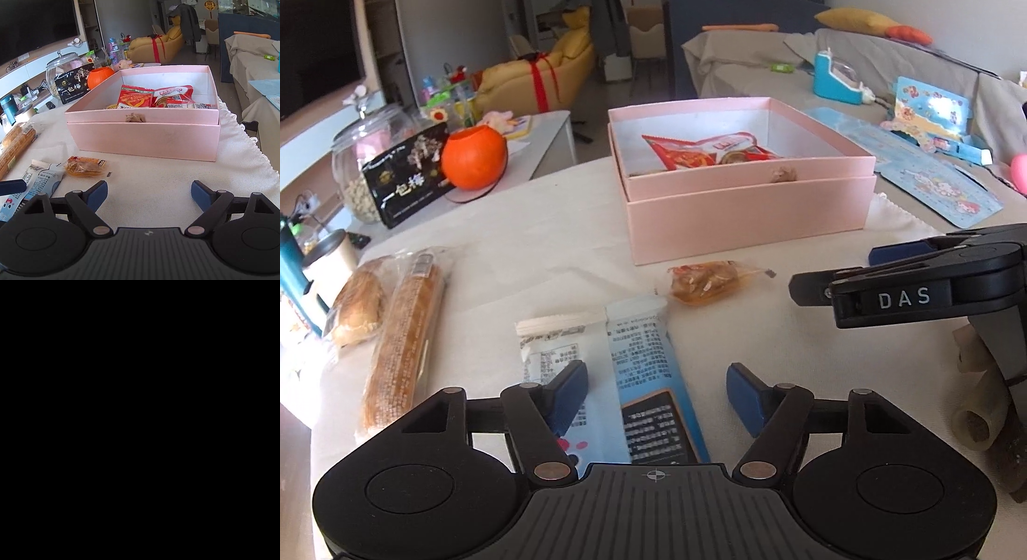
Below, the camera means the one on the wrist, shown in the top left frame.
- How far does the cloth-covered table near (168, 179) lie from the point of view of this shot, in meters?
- About 0.165 m
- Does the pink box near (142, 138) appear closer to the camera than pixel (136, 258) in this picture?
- No
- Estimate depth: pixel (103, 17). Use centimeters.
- About 247.2 cm
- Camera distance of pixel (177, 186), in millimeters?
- About 155 mm
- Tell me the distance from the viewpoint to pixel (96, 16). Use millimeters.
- About 2118 mm
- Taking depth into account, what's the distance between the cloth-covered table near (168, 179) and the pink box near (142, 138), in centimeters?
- About 5.3 cm
